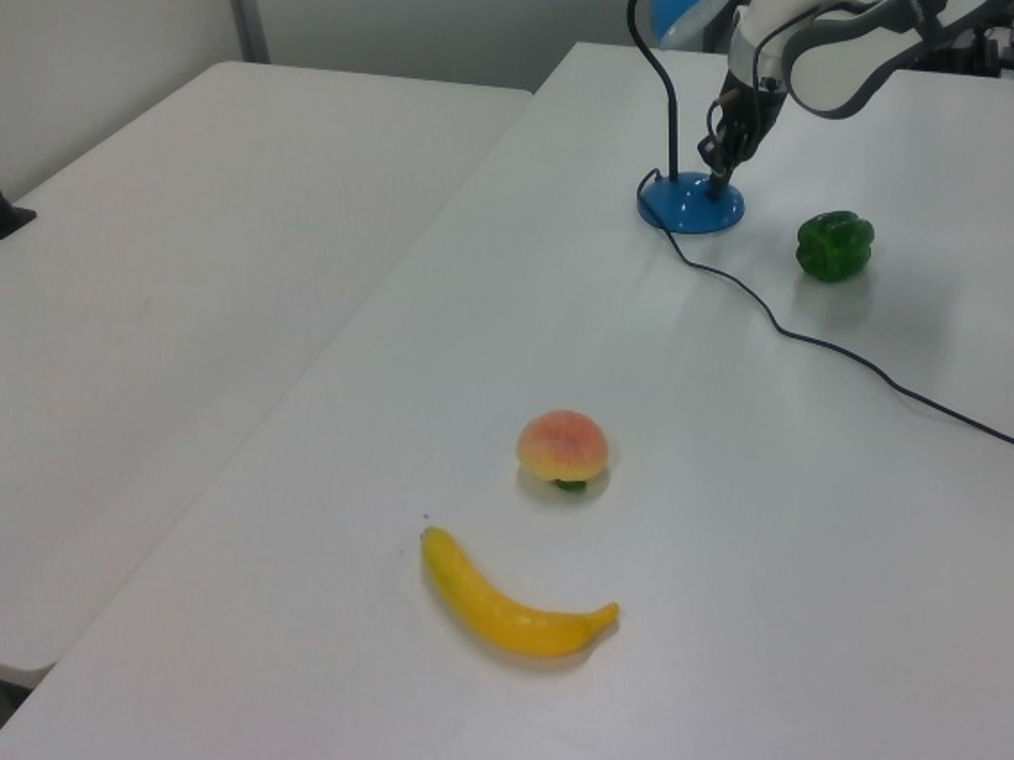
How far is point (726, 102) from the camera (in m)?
1.261
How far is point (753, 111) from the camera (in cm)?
124.8
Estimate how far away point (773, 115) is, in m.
1.261
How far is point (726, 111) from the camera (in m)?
1.266
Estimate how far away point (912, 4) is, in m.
0.999
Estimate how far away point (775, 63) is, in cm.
118.8
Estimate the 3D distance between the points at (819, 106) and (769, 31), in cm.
13.0
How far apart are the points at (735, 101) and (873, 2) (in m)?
0.202
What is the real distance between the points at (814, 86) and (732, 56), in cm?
17.4
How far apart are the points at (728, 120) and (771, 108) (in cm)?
5.2
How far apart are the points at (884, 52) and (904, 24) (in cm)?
3.3
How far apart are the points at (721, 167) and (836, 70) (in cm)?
28.1
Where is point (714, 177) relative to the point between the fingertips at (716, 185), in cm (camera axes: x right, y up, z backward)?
-0.5, 0.6, 2.3
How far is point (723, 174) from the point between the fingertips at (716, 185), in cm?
2.9
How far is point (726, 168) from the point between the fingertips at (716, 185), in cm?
4.8
